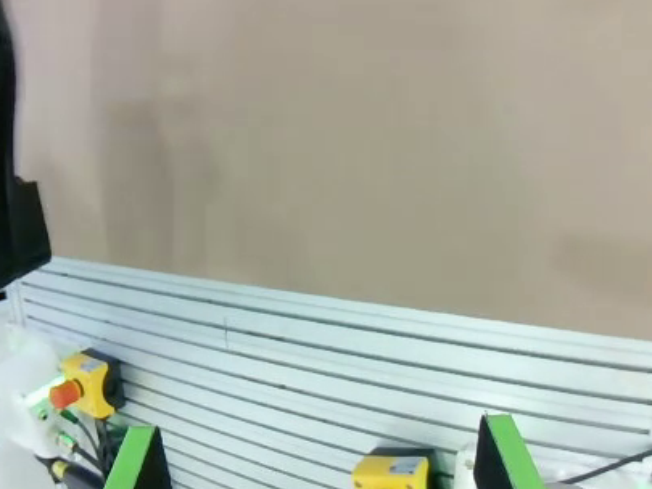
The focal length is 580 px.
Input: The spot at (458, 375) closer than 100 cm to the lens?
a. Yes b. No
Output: a.
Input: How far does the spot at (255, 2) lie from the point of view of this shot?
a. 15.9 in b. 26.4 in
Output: a.
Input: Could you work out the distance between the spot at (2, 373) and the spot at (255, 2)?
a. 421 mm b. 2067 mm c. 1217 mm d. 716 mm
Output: d.
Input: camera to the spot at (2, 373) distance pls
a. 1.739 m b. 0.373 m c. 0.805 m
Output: c.
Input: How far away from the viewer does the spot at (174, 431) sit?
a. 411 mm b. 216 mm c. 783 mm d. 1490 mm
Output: c.
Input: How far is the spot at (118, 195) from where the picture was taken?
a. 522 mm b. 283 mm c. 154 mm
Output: a.
